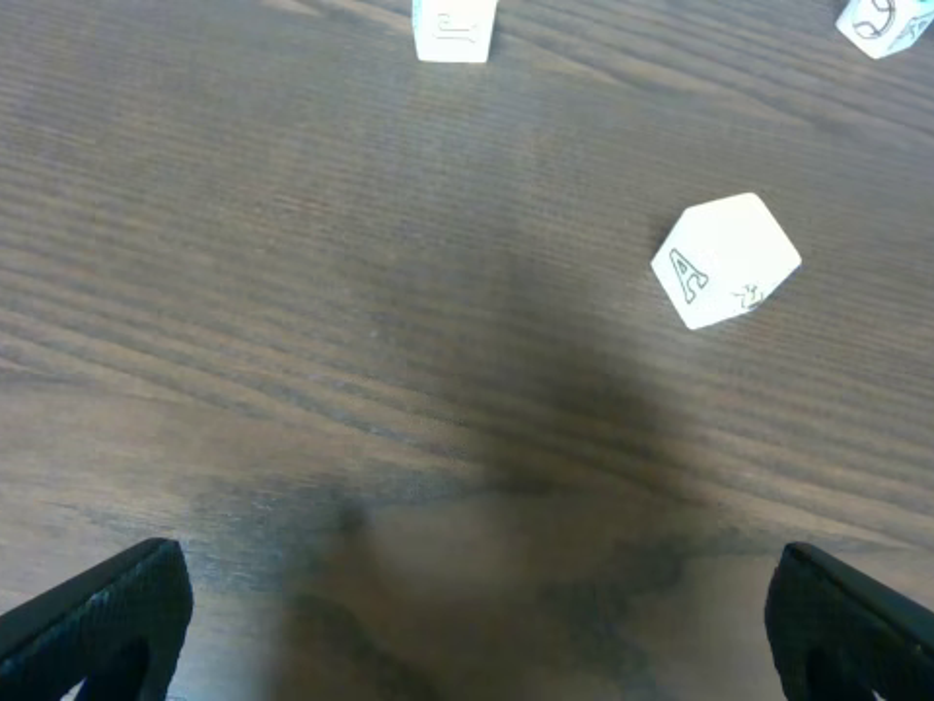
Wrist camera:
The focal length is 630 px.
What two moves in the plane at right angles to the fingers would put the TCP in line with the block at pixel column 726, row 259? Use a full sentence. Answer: The planar move that aligns the end effector with the block at pixel column 726, row 259 is 79 mm to the right and 12 mm up.
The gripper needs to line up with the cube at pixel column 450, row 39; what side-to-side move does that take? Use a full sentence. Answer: To be in line with the cube at pixel column 450, row 39, the fingertips should slide 9 mm to the left.
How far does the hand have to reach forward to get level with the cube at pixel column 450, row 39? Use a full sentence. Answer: Moving straight along its axis, the tool tip reaches the level of the cube at pixel column 450, row 39 after 214 mm.
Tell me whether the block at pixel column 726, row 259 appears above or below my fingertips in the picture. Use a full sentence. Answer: In the picture, the block at pixel column 726, row 259 is above the fingertips.
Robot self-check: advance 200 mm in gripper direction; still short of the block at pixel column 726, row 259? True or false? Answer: false
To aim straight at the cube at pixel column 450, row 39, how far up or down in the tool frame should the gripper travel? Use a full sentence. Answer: According to the wrist camera, the cube at pixel column 450, row 39 sits relative to the claw's center line at 73 mm up.
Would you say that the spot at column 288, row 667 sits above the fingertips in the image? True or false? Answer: False.
